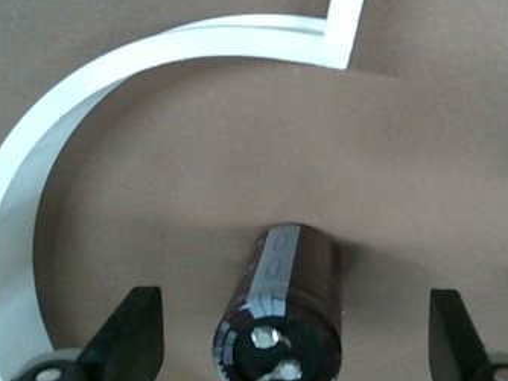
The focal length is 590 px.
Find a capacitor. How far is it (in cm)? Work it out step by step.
Location: (279, 318)
Opposite edges: (222, 317), (341, 317)
Size in the image = 341 - 222 = 119 px
Actual size: about 2.7 cm
Depth = focal length * actual size / size in the image = 590 * 2.7 / 119 = 13.4 cm
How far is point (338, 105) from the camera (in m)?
0.17
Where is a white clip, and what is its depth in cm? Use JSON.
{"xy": [37, 179], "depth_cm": 16.6}
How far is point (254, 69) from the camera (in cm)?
16.6
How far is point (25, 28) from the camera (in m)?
0.17
